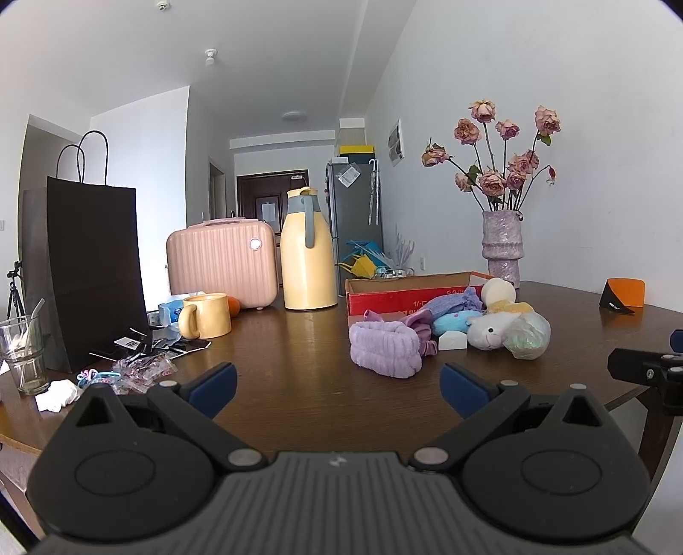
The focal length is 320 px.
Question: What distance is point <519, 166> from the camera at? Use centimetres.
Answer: 73.0 cm.

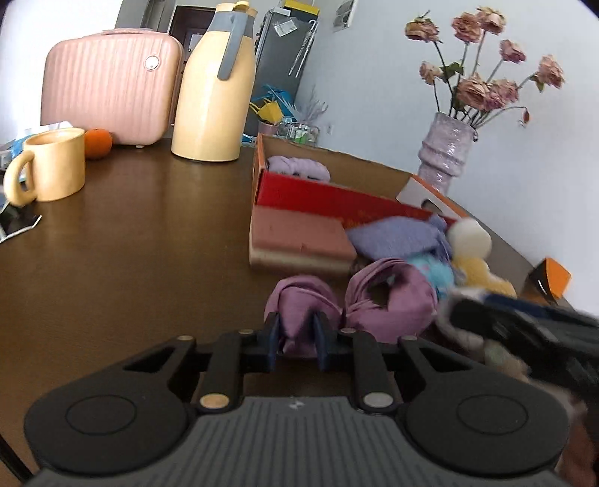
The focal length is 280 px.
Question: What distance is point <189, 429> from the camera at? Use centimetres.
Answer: 4.7 cm.

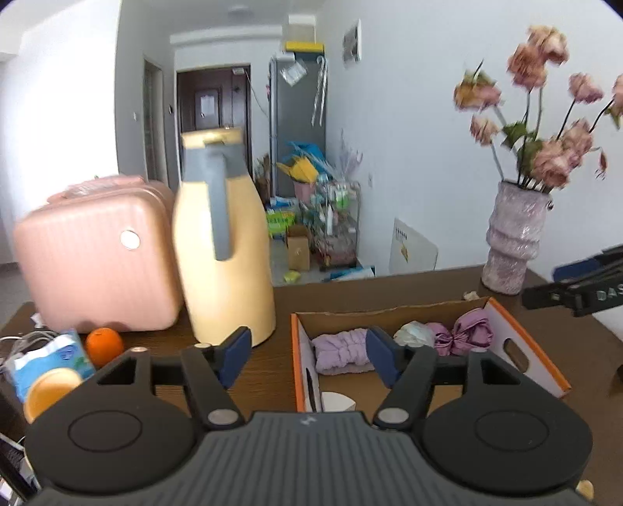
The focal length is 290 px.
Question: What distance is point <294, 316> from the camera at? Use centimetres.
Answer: 38.3 cm.

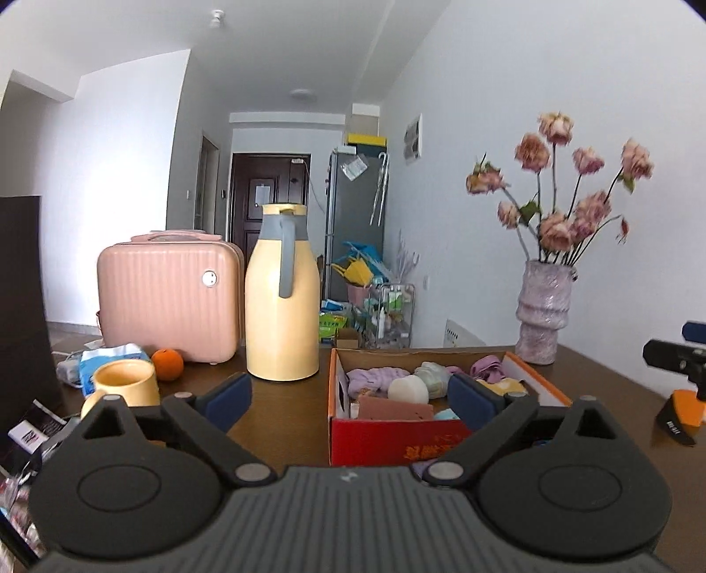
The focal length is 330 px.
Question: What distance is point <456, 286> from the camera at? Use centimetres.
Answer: 163.2 cm.

